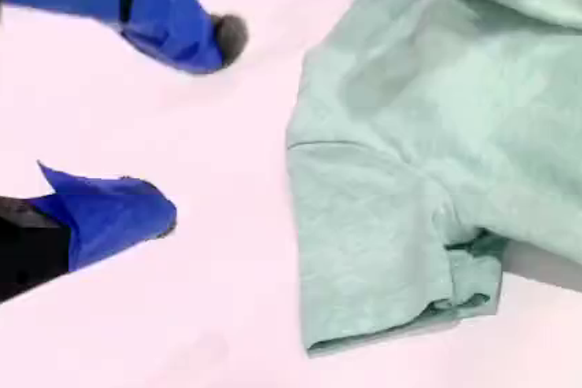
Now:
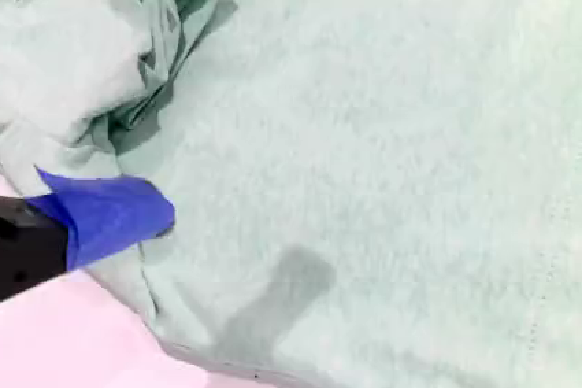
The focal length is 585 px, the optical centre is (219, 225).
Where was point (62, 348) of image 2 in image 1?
out of view
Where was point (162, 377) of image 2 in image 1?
out of view
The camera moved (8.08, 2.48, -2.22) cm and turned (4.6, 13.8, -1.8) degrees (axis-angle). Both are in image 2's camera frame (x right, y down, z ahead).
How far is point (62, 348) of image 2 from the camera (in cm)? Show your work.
In image 1: out of view, so can't triangulate
Depth by eye ≈ 15.9 cm
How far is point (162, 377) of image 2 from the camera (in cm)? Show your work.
In image 1: out of view, so can't triangulate
Depth by eye ≈ 14.2 cm
